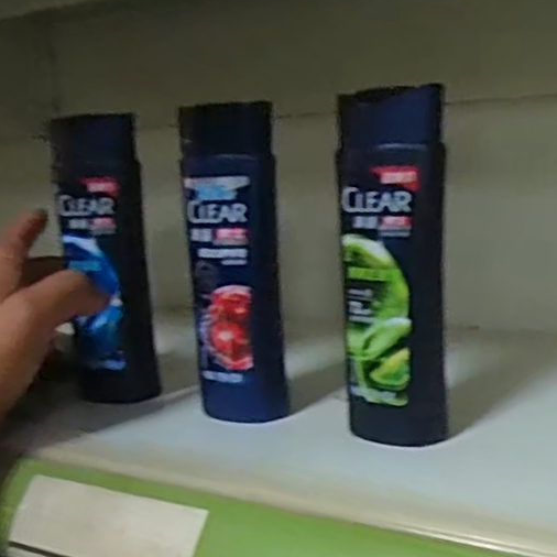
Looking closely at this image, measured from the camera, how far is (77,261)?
1.499 feet

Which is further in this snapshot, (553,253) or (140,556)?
(553,253)

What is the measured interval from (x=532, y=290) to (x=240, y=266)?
293mm

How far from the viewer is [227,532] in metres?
0.314

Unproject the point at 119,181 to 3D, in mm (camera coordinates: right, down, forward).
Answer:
(-95, -58, 449)

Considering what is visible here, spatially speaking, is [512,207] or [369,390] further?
[512,207]

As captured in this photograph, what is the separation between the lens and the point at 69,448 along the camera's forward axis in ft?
1.276

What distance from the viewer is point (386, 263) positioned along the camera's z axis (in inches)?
13.85

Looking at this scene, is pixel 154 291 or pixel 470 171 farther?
pixel 470 171

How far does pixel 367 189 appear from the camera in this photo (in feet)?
1.162

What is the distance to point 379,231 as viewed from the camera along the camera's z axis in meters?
0.351

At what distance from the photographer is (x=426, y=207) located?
0.348m

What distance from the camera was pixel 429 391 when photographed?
0.361 m

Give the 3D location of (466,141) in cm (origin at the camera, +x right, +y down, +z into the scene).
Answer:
(14.8, -10.8, 58.0)

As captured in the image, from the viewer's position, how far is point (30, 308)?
0.378 m

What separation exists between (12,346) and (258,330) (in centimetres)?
12.5

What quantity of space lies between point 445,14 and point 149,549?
1.534 ft

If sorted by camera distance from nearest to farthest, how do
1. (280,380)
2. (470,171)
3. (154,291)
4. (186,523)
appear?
(186,523) → (280,380) → (154,291) → (470,171)

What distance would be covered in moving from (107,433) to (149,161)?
0.557ft

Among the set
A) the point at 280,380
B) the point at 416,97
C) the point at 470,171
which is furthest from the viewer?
the point at 470,171

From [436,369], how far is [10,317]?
0.700 ft

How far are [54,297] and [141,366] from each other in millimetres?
100

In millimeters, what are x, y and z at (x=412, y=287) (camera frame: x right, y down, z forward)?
(64, 4, 350)
